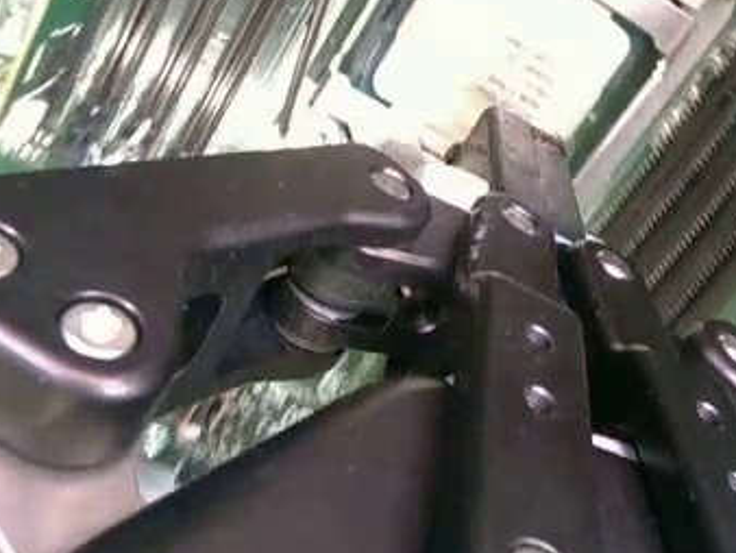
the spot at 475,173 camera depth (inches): 5.9
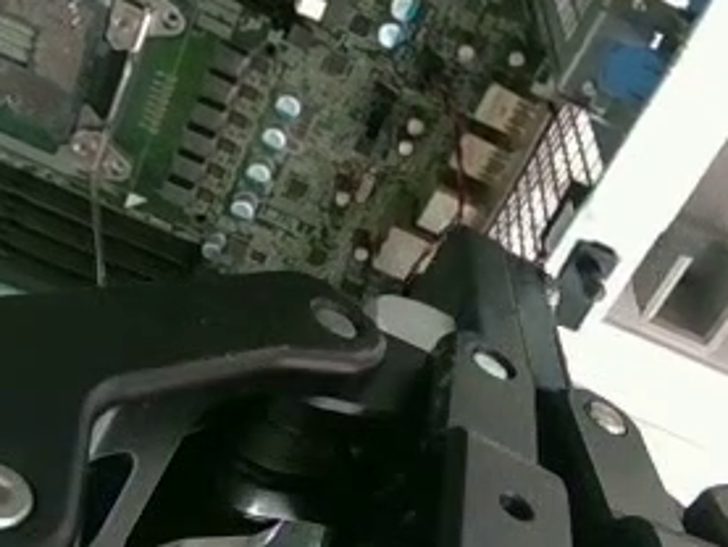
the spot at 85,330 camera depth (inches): 3.6
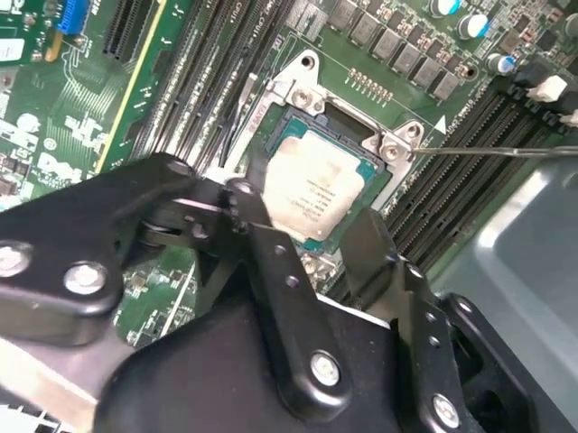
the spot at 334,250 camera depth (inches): 7.4
